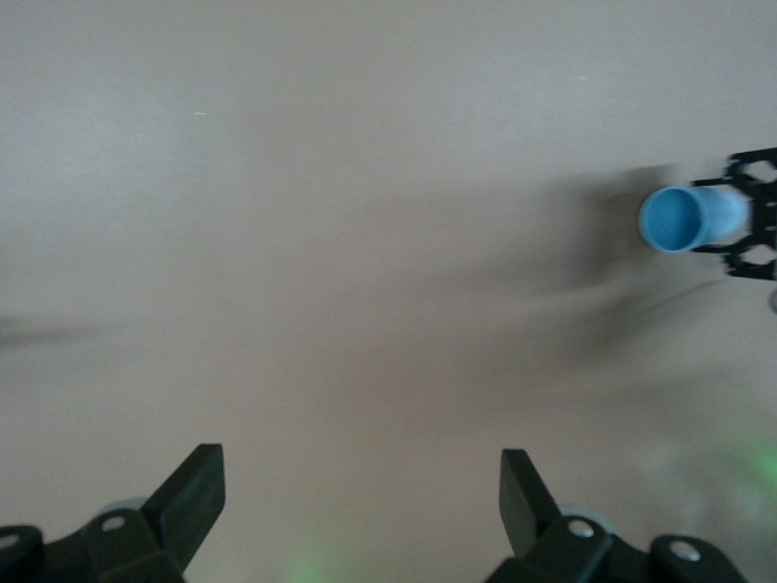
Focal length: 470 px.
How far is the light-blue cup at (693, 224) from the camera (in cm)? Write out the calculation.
Real size ≈ 6.8 cm
Opposite edges: (693, 186), (693, 247)
Size in the image = 247 - 186 = 61 px
Distance = focal length · real size / size in the image = 470 · 6.8 / 61 = 52.4 cm
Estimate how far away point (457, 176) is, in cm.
54.6
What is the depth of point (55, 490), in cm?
54.4
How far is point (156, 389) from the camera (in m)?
0.538
